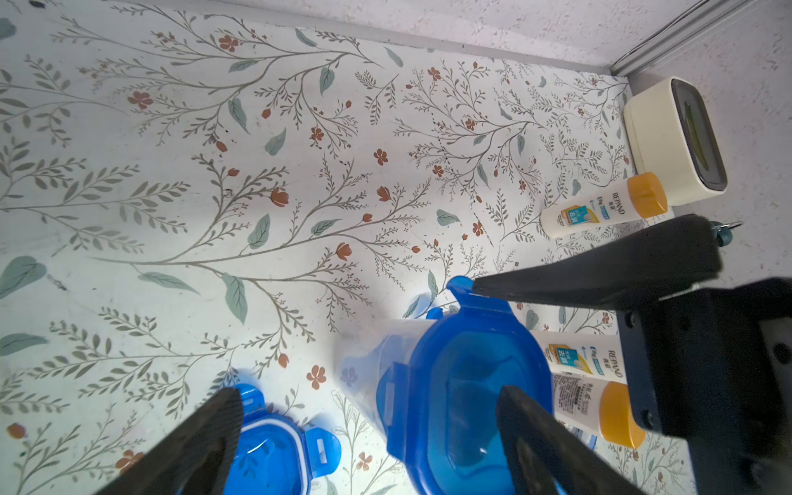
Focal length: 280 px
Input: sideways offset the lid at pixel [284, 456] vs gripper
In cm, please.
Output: 6.9 centimeters to the left.
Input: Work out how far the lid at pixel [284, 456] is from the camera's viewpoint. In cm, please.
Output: 20.9 centimeters.
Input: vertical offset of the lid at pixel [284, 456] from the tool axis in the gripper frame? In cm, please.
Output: 14.0 centimeters down.
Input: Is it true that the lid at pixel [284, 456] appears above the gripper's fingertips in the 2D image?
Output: No.
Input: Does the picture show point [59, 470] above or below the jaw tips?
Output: Below.
